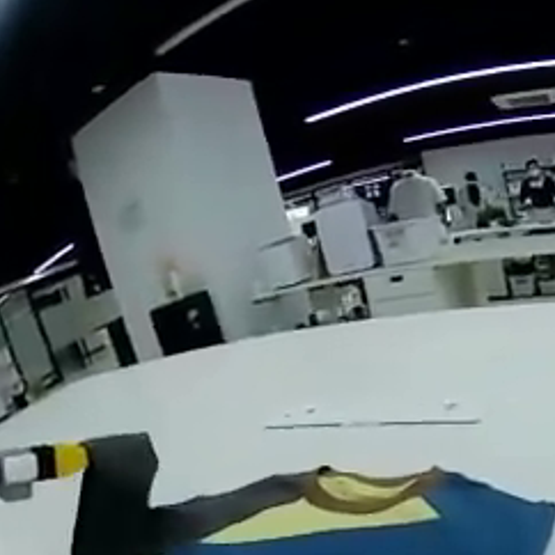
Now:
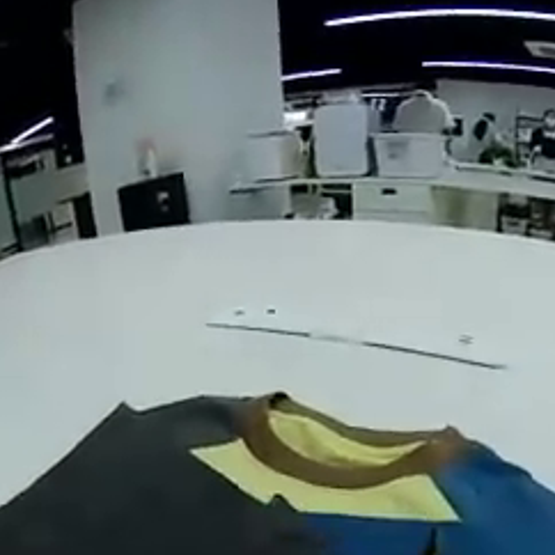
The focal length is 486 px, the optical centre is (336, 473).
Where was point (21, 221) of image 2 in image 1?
[55, 348]
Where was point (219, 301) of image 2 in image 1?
[268, 408]
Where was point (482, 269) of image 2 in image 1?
[470, 345]
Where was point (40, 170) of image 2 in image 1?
[66, 299]
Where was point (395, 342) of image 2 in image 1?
[401, 419]
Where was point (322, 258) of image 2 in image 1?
[345, 360]
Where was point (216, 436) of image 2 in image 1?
[287, 498]
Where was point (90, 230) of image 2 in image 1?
[130, 355]
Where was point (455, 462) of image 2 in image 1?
[438, 486]
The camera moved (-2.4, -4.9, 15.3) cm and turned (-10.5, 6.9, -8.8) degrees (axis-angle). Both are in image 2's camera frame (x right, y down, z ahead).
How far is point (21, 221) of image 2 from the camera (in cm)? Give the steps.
Same point in image 1: (55, 348)
Lens distortion: too large to triangulate
Depth ≈ 425.3 cm
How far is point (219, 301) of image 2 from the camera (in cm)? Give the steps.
Same point in image 1: (268, 408)
Lens distortion: too large to triangulate
Depth ≈ 54.0 cm
